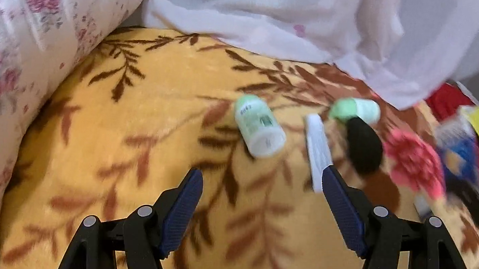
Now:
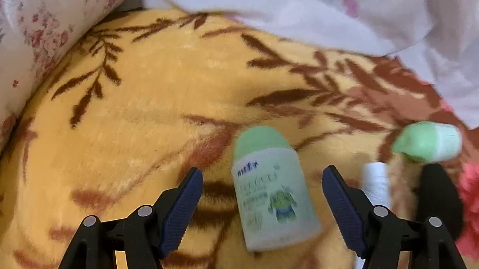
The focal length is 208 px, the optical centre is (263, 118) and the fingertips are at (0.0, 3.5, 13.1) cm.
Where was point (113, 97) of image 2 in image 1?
[142, 85]
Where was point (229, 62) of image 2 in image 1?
[220, 67]
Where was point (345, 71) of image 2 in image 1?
[295, 73]
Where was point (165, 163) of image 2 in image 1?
[192, 119]
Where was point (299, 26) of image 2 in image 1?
[264, 44]
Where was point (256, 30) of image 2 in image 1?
[234, 47]
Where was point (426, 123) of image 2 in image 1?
[348, 98]
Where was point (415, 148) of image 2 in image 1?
[342, 113]
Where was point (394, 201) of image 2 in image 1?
[330, 141]
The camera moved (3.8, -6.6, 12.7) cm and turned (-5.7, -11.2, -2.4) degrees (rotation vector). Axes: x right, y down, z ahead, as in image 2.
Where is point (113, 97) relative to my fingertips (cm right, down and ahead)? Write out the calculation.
In image 1: (142, 85)
Lens distortion: too large to triangulate
Estimated depth ≈ 18.9 cm
Right of the camera ≈ -17.0 cm
Down from the camera ≈ -2.4 cm
Offset = (right, down, depth) - fingertips = (-17.0, -2.4, 18.9) - (0.0, 3.5, 13.1) = (-17.0, -5.9, 5.8) cm
Between the fingers? no
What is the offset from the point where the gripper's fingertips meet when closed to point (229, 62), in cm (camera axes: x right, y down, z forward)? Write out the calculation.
In image 1: (220, 67)
Lens distortion: small
With the camera's turn undone = (220, 67) rotated by (5.7, 11.2, 2.4) degrees = (263, 45)
Disparity in x = 263 - 229 = 34 px
Pixels from centre = 263 - 263 = 0 px
Depth = (focal length × move right - pixels from centre × move ahead) / disparity = (208 × 3.8 - 0 × 12.7) / 34 = (790.4 - 0) / 34 = 790.4 / 34 = 23.2 cm
Right of the camera ≈ -4.0 cm
Down from the camera ≈ -6.5 cm
Offset = (right, down, depth) - fingertips = (-4.0, -6.5, 23.2) - (0.0, 3.5, 13.1) = (-4.0, -10.0, 10.1) cm
Between the fingers? no
